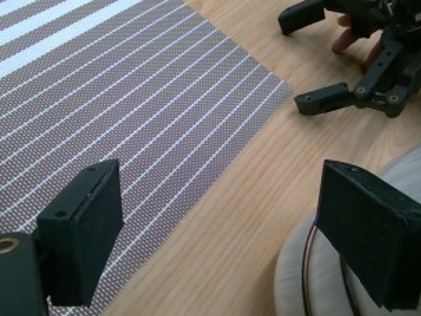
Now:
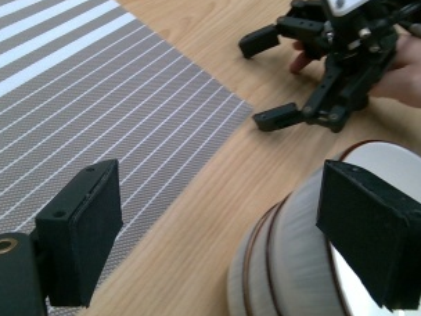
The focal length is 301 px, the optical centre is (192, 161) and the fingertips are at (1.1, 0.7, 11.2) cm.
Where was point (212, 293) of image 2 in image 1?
[252, 291]
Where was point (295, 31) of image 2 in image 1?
[345, 2]
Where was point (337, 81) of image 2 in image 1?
[396, 58]
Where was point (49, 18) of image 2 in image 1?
out of view
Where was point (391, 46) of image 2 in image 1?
out of view
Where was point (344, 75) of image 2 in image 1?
[404, 52]
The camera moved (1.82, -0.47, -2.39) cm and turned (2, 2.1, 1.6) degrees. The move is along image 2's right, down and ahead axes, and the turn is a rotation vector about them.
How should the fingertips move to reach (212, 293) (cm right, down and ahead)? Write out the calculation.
Same point in image 1: (252, 291)
Lens distortion: small
With the camera's turn undone = (252, 291) rotated by (-2, -2.1, -1.6) degrees = (245, 301)
Shift in x = 245 - 212 = 33 px
Pixels from centre = 245 - 192 = 53 px
Depth = (focal length * move right - pixels from centre * move ahead) / shift = (301 * 1.82 - 53 * (-2.39)) / 33 = (547.82 - (-126.67)) / 33 = 674.49 / 33 = 20.4 cm
Right of the camera = (x - centre x) * depth / focal length = (212 - 192) * 20.4 / 301 = 1.4 cm
Down from the camera = (y - centre y) * depth / focal length = (293 - 161) * 20.4 / 301 = 8.9 cm
From the fingertips = (right, down, depth) - fingertips = (1.4, 8.9, 20.4) - (1.1, 0.7, 11.2) = (0.3, 8.2, 9.2) cm
Is that point where the fingertips would close? no
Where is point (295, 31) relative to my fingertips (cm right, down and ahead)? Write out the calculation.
Same point in image 1: (345, 2)
Lens distortion: small
With the camera's turn undone = (345, 2) rotated by (-2, -2.1, -1.6) degrees = (325, 14)
Shift in x = 325 - 295 = 30 px
Pixels from centre = 325 - 192 = 133 px
Depth = (focal length * move right - pixels from centre * move ahead) / shift = (301 * 1.82 - 133 * (-2.39)) / 30 = (547.82 - (-317.87)) / 30 = 865.69 / 30 = 28.9 cm
Right of the camera ~ 10.0 cm
Down from the camera ~ -12.6 cm
From the fingertips = (right, down, depth) - fingertips = (10.0, -12.6, 28.9) - (1.1, 0.7, 11.2) = (8.9, -13.3, 17.7) cm
Is that point where the fingertips would close? no
